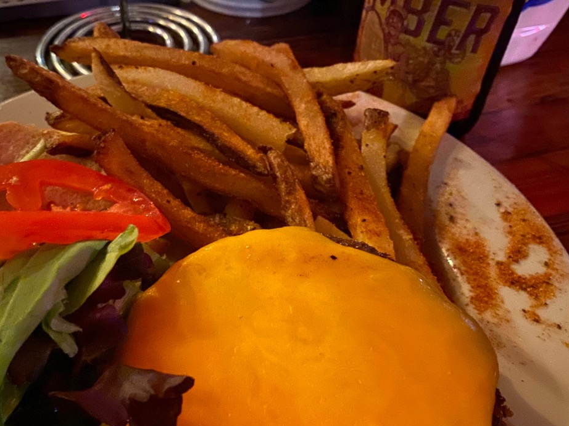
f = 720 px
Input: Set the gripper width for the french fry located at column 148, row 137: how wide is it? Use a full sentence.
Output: Width-wise, the french fry located at column 148, row 137 comes in at 1.5 centimetres.
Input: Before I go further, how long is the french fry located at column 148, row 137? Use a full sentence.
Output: Measured along its longest side, the french fry located at column 148, row 137 is about 11.4 centimetres.
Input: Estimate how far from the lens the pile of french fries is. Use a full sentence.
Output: The distance between the camera and the pile of french fries comes out to 28.3 centimetres.
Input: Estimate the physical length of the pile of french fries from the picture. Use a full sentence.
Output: The physical length of the pile of french fries comes to roughly 16.3 centimetres.
